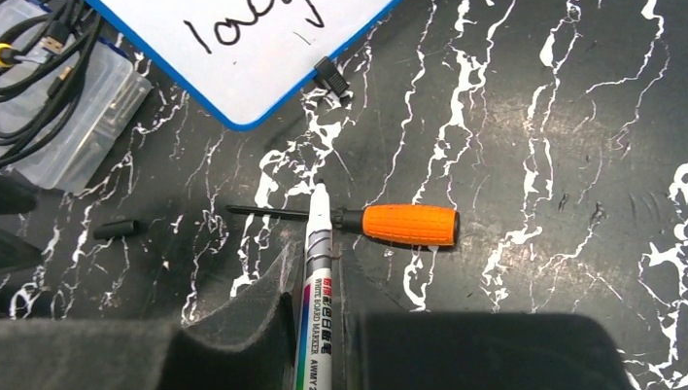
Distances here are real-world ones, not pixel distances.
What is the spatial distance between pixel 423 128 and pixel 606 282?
15.8 cm

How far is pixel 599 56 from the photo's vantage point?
0.977ft

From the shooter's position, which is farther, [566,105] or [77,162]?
[77,162]

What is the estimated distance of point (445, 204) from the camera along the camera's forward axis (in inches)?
11.79

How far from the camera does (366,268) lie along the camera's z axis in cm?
30.3

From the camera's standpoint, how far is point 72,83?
35.1cm

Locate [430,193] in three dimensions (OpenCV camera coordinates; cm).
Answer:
(6.2, -0.1, 30.5)

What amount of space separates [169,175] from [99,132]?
76 mm

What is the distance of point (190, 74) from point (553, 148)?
0.831 feet

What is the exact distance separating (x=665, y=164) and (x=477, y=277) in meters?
0.139

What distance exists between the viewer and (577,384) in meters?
0.031

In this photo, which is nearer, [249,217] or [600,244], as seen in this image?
[600,244]

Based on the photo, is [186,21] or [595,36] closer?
[186,21]

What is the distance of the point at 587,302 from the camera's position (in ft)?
0.851

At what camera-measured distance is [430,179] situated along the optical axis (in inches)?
12.10

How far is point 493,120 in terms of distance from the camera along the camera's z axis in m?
0.306

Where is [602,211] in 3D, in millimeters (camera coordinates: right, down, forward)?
(167, 11, 271)

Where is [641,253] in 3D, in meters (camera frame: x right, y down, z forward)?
(0.184, 0.036, 0.259)

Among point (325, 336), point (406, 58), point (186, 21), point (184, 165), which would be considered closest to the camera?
point (325, 336)

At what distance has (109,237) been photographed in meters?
0.370

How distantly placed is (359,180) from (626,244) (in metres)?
0.181

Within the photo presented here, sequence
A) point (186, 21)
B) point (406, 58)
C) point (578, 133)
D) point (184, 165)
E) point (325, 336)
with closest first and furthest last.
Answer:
1. point (325, 336)
2. point (186, 21)
3. point (578, 133)
4. point (406, 58)
5. point (184, 165)
